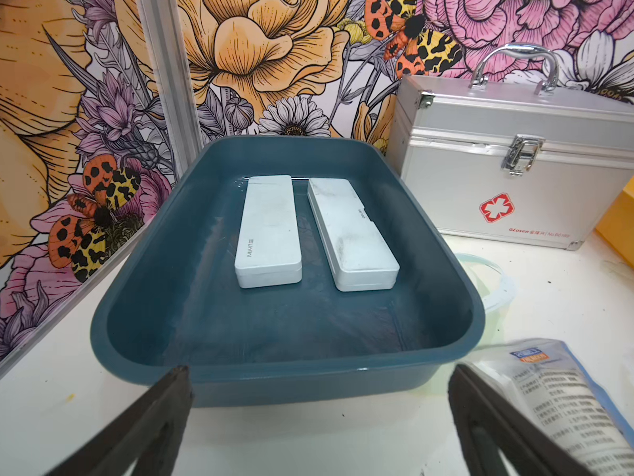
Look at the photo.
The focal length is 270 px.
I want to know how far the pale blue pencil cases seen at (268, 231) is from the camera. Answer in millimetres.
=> 292 mm.
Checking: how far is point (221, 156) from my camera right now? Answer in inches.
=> 15.5 in.
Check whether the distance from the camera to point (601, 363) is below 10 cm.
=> No.
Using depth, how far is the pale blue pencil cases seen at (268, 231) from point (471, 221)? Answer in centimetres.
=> 25.9 cm.
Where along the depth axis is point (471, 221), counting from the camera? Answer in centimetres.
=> 34.2 cm.
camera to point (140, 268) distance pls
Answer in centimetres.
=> 20.2 cm.
